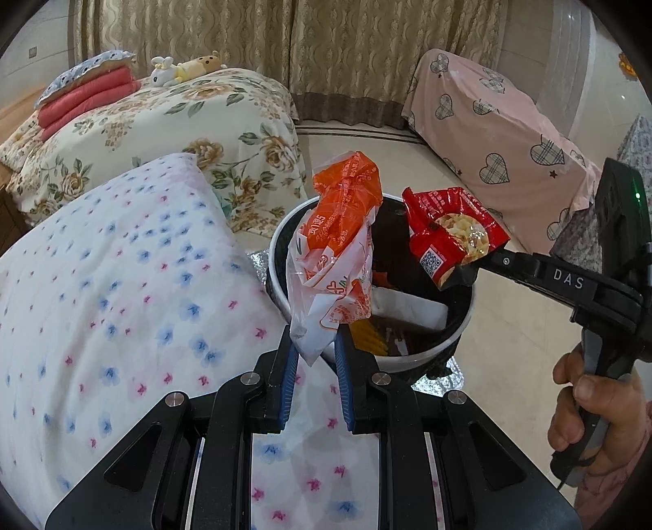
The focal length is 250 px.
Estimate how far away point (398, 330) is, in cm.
23.3
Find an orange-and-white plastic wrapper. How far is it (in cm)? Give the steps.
Location: (329, 252)
Edge pixels: (288, 253), (371, 262)
Apparent size = sqrt((371 - 288)**2 + (262 - 253)**2) = 83 px
Real size ~ 3.9 cm
Depth = focal length * real size / apparent size = 250 * 3.9 / 83 = 11.7 cm
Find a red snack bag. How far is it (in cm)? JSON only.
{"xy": [453, 230], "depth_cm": 15.7}
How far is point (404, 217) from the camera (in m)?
0.288
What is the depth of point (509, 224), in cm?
106.0
